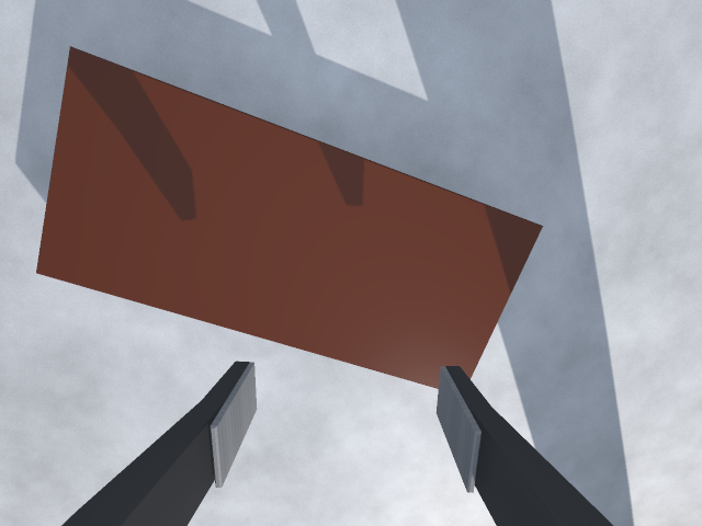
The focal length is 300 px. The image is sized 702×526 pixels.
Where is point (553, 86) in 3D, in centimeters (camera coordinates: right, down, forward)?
(11.9, -10.4, 17.5)

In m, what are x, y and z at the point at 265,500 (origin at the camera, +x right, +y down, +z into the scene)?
(-0.065, 0.180, 0.226)

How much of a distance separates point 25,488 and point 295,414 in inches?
7.85

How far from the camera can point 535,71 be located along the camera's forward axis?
0.173m

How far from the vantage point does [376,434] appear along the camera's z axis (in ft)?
0.720

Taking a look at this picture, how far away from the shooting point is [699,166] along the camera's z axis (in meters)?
0.190

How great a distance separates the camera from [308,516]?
232 millimetres

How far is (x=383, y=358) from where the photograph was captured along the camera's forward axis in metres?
0.169

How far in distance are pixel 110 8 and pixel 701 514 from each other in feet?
1.830

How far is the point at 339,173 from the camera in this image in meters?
0.146

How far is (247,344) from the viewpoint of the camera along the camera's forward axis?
0.199 meters

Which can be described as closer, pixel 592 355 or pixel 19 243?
pixel 19 243

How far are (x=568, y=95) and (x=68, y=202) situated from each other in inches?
10.80

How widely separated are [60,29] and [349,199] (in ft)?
0.576

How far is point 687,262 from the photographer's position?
204mm

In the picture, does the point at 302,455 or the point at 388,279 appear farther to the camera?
the point at 302,455

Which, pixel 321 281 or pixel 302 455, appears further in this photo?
pixel 302 455
